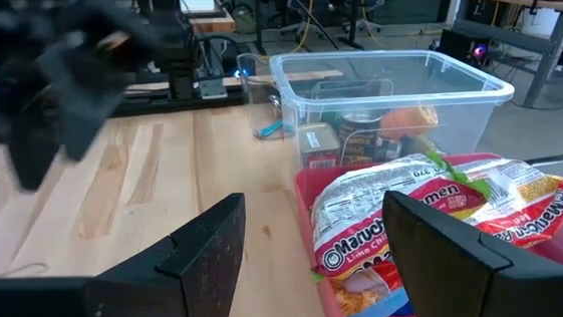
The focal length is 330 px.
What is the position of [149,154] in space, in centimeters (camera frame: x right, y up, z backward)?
(-20.7, 0.6, -51.9)

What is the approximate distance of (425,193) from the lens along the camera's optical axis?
225 mm

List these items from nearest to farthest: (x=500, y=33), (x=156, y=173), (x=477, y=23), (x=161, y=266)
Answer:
(x=161, y=266), (x=156, y=173), (x=500, y=33), (x=477, y=23)

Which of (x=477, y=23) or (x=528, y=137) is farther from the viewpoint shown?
(x=477, y=23)

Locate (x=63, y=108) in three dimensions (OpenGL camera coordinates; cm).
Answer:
(-15.3, 3.5, -23.3)

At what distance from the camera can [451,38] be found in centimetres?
325.2

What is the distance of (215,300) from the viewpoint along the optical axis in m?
0.078

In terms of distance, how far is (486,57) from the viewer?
3.152 meters

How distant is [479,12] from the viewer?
334.8 centimetres

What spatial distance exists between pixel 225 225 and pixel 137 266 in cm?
2.5

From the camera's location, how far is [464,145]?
0.390 m

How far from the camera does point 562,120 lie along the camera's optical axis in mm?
2555

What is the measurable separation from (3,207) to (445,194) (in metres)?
0.497

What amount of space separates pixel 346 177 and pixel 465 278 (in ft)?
0.687

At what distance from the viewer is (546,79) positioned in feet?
8.793

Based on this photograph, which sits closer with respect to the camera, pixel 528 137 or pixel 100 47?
pixel 100 47

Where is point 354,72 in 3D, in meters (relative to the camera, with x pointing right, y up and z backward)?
(0.108, 0.127, -0.481)

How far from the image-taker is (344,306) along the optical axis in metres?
0.255

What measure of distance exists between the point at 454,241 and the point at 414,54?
1.535 ft

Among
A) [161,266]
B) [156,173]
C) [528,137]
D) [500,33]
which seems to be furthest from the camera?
[500,33]

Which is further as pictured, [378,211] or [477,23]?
[477,23]

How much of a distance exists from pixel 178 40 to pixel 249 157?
0.252 meters

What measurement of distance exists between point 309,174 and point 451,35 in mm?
3582
